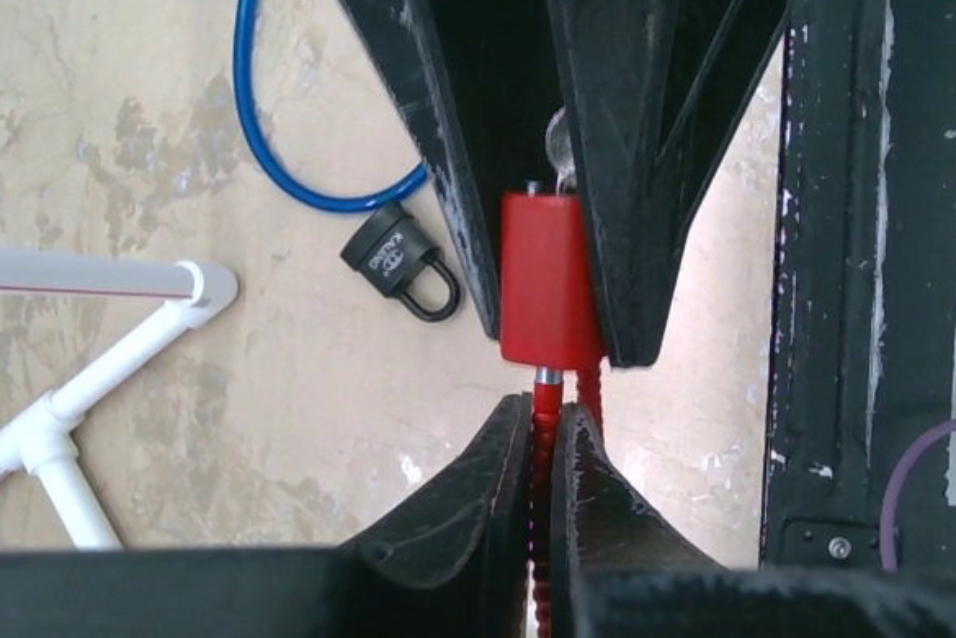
> Which side of the black padlock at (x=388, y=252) would I tap, left or right as seen in the image, to move it farther from the red lock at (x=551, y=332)?
Right
> When painting this scene from back to front, would the red lock be painted before the black padlock?
No
> To narrow the gap between the black padlock and the red lock by nudging only the red lock, which side of the red lock do you touch, left or right, in the camera's view?
Right
> Would it be correct to say the red lock sits farther from the lens than the black padlock?
No
